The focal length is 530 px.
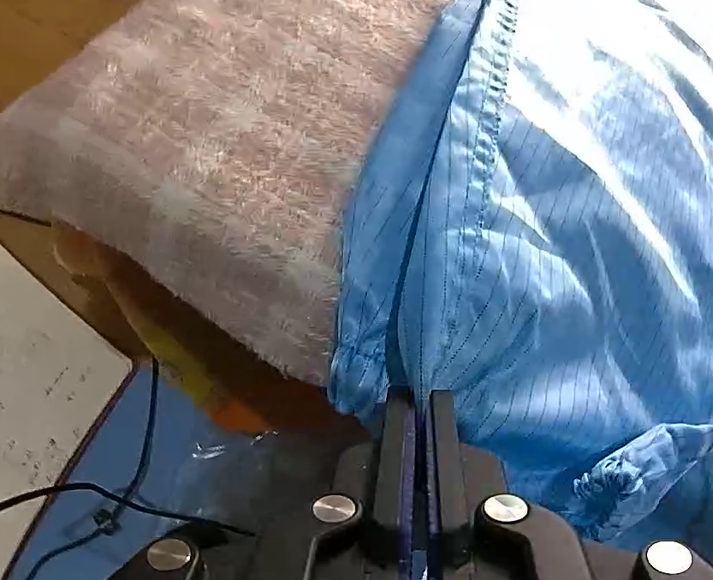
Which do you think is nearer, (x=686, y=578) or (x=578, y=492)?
(x=686, y=578)

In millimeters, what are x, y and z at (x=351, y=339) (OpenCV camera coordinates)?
(-1, 14, 144)

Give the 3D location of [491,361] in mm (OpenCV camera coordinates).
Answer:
(37, 20, 142)

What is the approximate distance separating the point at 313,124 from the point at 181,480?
1.042 ft

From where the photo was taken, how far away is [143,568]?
6.7cm

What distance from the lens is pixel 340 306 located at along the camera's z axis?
0.149 m

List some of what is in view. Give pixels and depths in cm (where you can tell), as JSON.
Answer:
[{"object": "gathered cuff", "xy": [358, 368], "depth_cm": 14.3}, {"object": "beige checked cloth", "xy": [242, 90], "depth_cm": 17.7}, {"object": "large shiny blue garment", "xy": [653, 210]}]

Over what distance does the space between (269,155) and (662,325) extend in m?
0.152

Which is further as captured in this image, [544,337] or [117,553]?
[117,553]

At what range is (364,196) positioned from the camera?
0.521 feet

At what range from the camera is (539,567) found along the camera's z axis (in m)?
0.064

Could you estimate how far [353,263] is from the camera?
15.1cm

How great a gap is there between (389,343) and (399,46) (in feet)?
0.430

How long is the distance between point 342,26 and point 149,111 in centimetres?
8.9

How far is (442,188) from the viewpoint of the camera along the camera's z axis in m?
0.147

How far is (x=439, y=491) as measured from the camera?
0.087 m

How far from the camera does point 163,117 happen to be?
0.165 meters
